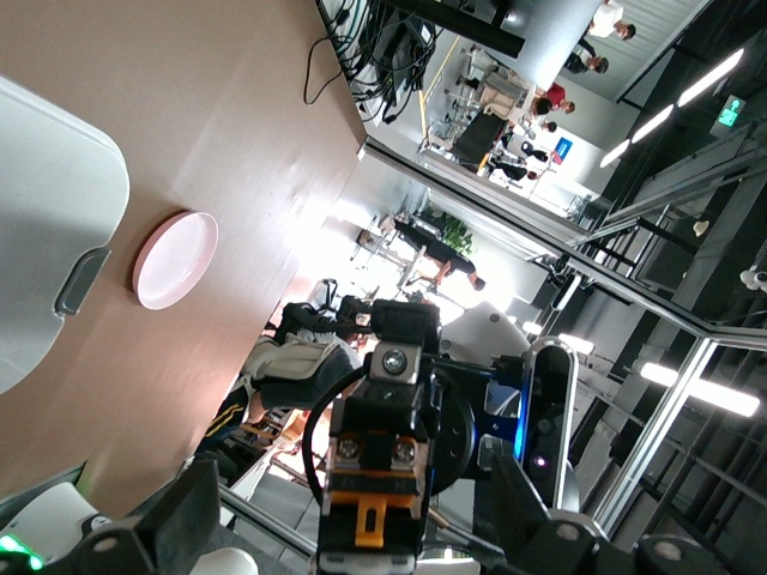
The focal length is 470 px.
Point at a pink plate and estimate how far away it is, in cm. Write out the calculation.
Location: (174, 258)
Edges: (138, 295), (213, 219)
Apparent span = √((213 - 138)² + (295 - 219)²) = 107 px
Actual span ≈ 18.2 cm
Depth = focal length · actual span / apparent span = 470 · 18.2 / 107 = 79.9 cm
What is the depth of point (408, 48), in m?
1.162
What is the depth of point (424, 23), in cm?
113.5
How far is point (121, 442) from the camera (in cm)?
98.7
